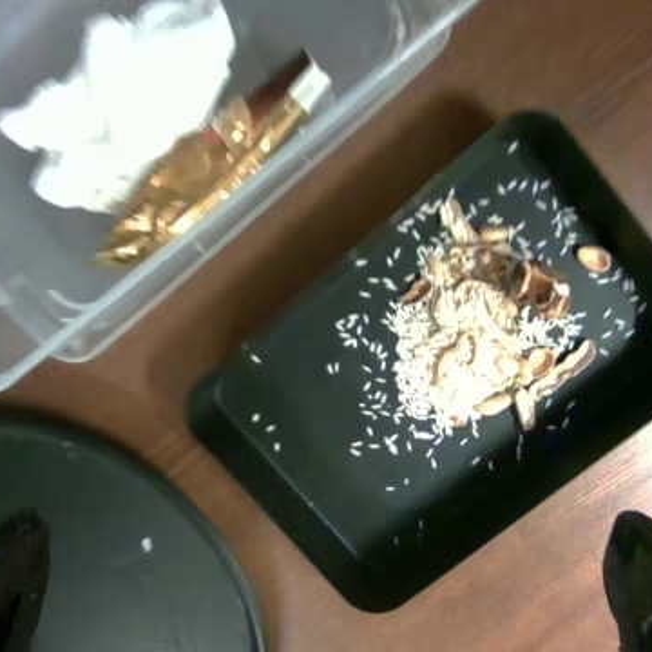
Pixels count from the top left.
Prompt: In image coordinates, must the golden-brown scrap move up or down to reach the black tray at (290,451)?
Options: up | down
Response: down

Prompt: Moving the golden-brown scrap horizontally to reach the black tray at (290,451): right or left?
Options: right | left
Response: right

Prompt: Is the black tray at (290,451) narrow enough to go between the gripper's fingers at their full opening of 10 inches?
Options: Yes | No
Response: Yes

